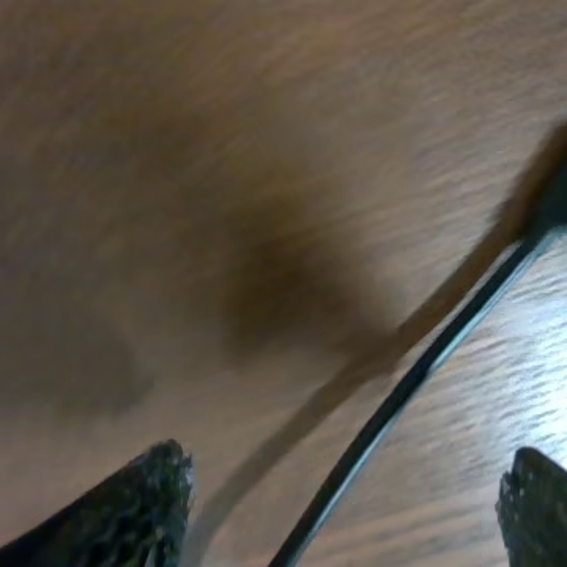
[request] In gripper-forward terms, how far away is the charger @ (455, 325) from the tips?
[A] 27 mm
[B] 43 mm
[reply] [A]
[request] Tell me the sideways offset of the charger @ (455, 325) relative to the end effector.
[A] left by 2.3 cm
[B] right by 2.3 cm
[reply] [B]
